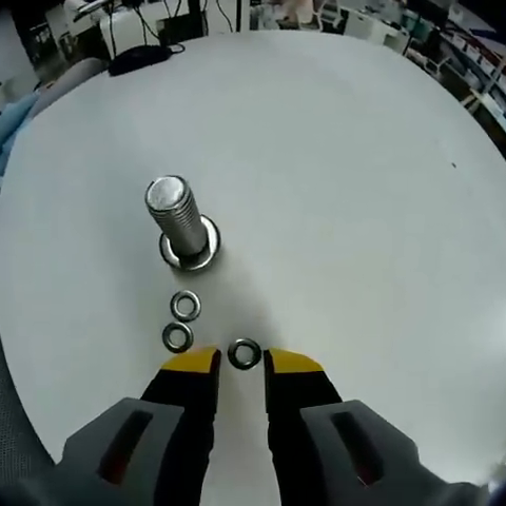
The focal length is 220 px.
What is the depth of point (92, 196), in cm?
15.7
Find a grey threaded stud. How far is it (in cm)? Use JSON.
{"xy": [191, 237], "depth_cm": 10.4}
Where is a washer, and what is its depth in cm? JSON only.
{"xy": [181, 295], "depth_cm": 13.0}
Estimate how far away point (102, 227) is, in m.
0.147
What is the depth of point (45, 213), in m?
0.154
